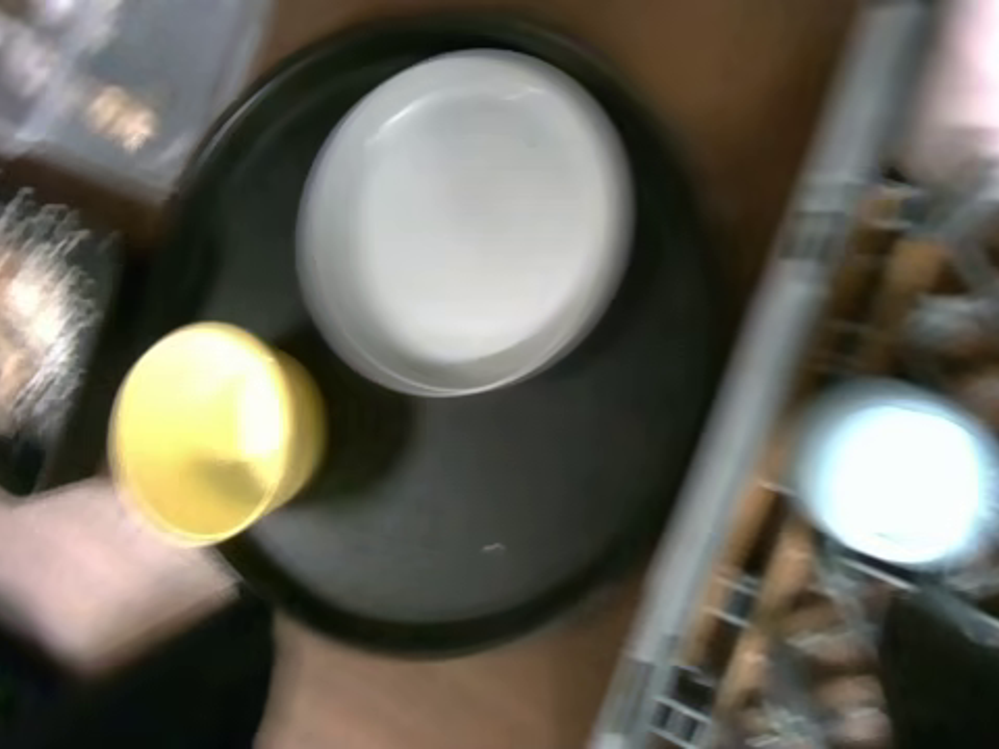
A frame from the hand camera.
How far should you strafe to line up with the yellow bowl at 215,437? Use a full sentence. The lateral move that lines the hand up with the yellow bowl is 22.7 centimetres left.
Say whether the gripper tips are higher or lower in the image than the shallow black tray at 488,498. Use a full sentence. The gripper tips are lower in the image.
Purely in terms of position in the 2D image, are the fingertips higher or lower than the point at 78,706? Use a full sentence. In the 2D image, the fingertips appear higher than the point at 78,706.
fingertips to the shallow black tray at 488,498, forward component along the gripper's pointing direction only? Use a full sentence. Looking down the gripper's axis, the fingertips are behind the shallow black tray at 488,498 by 24.2 centimetres.
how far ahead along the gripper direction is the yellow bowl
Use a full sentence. The approach-axis offset between the TCP and the yellow bowl is 29.4 centimetres.
